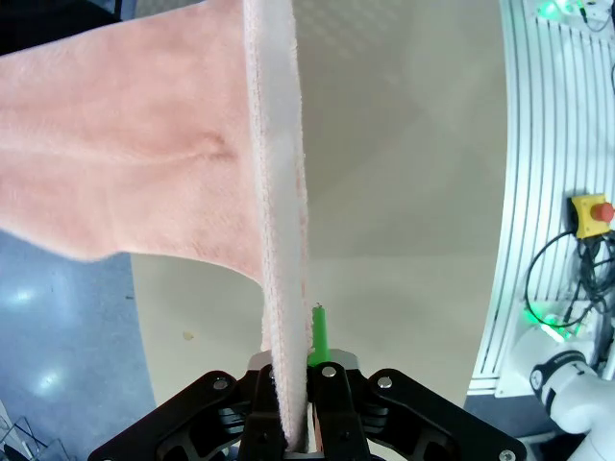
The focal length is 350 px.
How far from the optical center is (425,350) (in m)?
0.522

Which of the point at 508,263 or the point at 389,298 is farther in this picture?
the point at 508,263

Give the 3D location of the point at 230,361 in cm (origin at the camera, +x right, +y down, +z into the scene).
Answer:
(-13.3, 21.8, 57.3)

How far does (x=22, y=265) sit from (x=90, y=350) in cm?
72.7

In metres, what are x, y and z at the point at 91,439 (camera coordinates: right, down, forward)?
(-1.627, 1.540, 1.967)

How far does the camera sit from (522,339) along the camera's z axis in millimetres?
622

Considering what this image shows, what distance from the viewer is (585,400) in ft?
1.265

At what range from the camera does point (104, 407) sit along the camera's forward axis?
1.844 m

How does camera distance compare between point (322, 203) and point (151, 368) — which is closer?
point (322, 203)

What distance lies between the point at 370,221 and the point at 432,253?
0.344 ft

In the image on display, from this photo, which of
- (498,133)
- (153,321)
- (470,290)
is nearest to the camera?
(498,133)

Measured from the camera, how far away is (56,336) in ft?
5.840

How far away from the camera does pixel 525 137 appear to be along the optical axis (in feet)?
1.838

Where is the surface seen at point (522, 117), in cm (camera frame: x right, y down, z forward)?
(41.4, -22.8, 55.2)

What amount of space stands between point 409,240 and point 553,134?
40.2cm

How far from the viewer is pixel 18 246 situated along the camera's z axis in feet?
5.540

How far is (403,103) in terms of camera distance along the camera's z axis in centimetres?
45.2

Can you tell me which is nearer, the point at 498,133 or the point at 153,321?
the point at 498,133

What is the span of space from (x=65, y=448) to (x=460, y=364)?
3.248m

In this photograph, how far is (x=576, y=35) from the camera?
487 mm

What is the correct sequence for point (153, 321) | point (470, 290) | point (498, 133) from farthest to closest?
point (153, 321)
point (470, 290)
point (498, 133)

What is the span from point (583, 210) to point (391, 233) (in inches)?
16.15

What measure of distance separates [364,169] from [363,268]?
14.4cm
